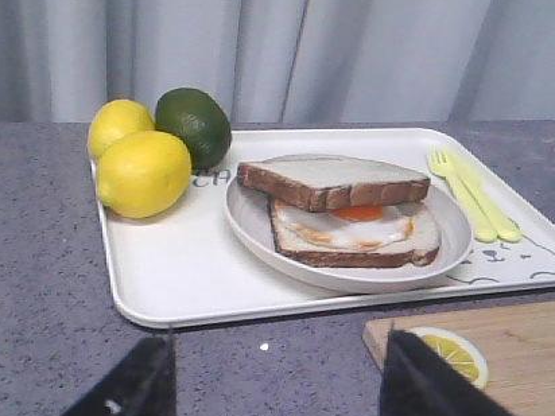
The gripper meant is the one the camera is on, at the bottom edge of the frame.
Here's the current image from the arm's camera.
**Question:** What's the lateral misalignment of the egg relative to the jaws?
[A] 7 centimeters left
[B] 7 centimeters right
**Answer:** B

**Question:** To center the gripper on the bread located at (x=315, y=183), go left or right?
[A] left
[B] right
**Answer:** B

**Question:** In the direction the gripper is pointing, how far off is the tray located at (x=181, y=271)?
[A] 63 centimeters
[B] 34 centimeters
**Answer:** B

